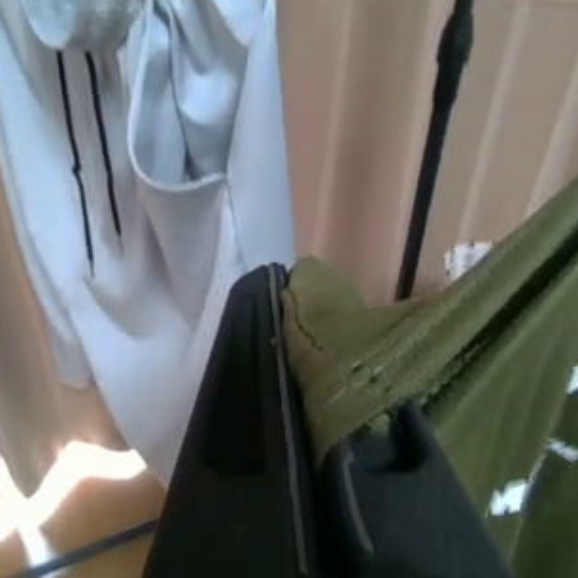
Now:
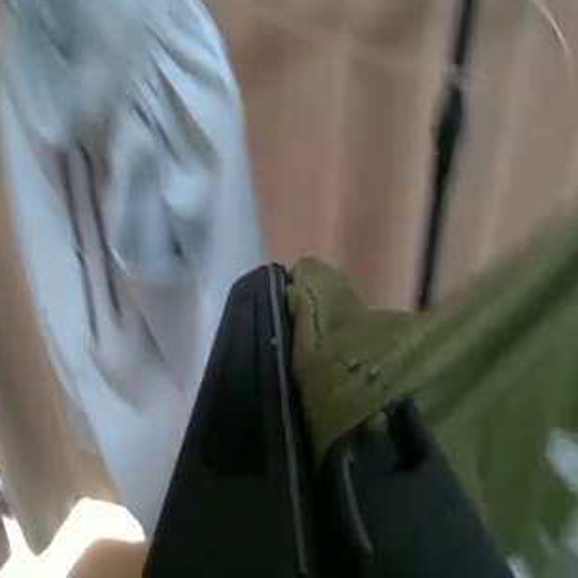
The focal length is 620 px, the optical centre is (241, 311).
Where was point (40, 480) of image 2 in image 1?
[27, 420]
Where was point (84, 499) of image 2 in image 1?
[72, 442]
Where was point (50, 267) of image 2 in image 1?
[38, 186]
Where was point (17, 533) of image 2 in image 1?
[6, 475]
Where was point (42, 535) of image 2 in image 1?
[31, 477]
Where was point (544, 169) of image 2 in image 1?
[541, 91]
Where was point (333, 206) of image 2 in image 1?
[329, 127]
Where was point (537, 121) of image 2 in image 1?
[537, 39]
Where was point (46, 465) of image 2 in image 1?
[32, 402]
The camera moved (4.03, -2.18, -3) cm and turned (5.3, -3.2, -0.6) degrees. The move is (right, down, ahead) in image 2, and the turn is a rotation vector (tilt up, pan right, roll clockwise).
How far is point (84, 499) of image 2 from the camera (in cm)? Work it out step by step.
In image 1: (72, 442)
Lens distortion: small
With the camera's turn undone = (72, 442) rotated by (-5.3, 3.2, 0.6) degrees = (103, 499)
Parallax in x = 103 - 84 = 19 px
Pixels from centre = 103 - 241 = -138 px
Depth = (focal length * move right - pixels from centre * move ahead) / parallax = (620 * 4.03 - (-138) * (-3)) / 19 = (2498.6 - 414) / 19 = 2084.6 / 19 = 109.7 cm
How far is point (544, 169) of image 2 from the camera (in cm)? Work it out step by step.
In image 1: (541, 91)
Lens distortion: small
With the camera's turn undone = (541, 91) rotated by (-5.3, 3.2, 0.6) degrees = (578, 152)
Parallax in x = 578 - 544 = 34 px
Pixels from centre = 578 - 241 = 337 px
Depth = (focal length * move right - pixels from centre * move ahead) / parallax = (620 * 4.03 - 337 * (-3)) / 34 = (2498.6 - (-1011)) / 34 = 3509.6 / 34 = 103.2 cm
